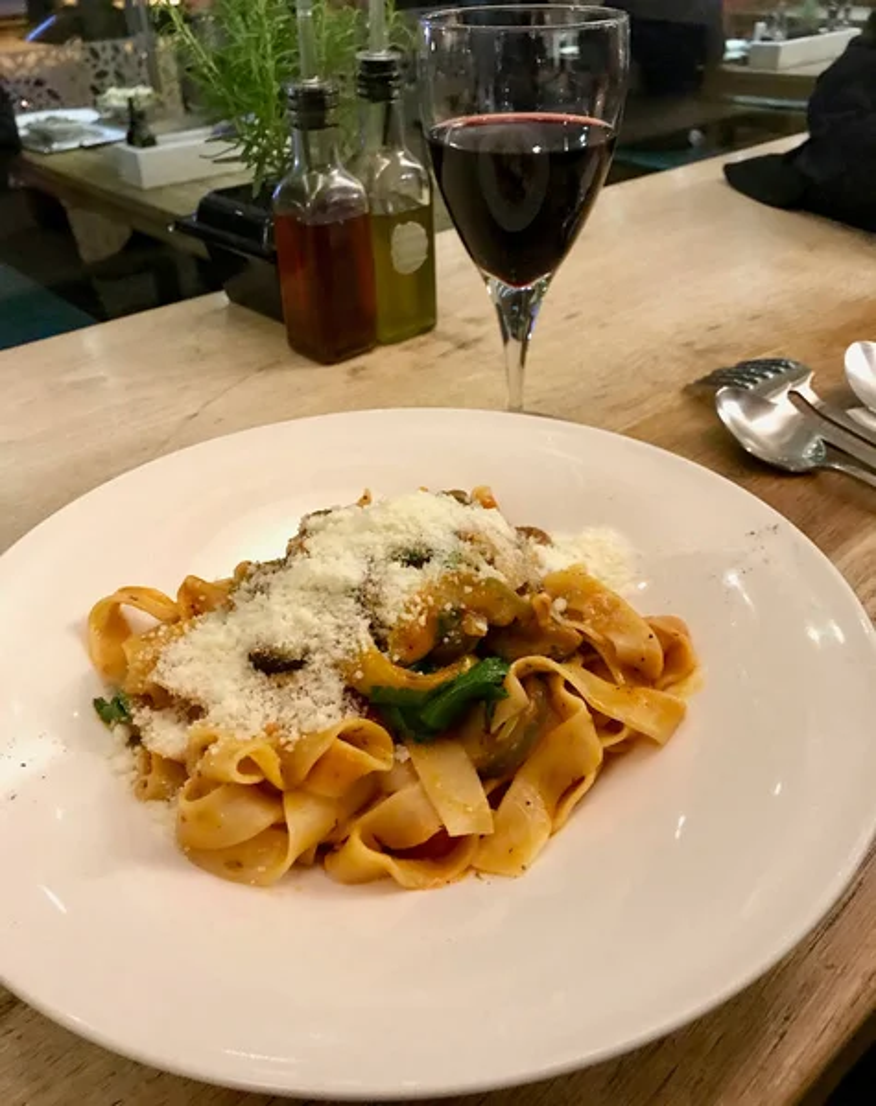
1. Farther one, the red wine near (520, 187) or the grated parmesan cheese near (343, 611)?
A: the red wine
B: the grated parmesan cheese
A: the red wine
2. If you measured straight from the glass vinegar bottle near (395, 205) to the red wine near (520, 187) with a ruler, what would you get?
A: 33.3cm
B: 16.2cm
B: 16.2cm
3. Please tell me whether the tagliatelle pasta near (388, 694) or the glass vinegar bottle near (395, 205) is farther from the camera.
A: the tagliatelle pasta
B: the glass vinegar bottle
B: the glass vinegar bottle
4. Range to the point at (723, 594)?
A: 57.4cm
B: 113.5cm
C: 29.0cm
A: 57.4cm
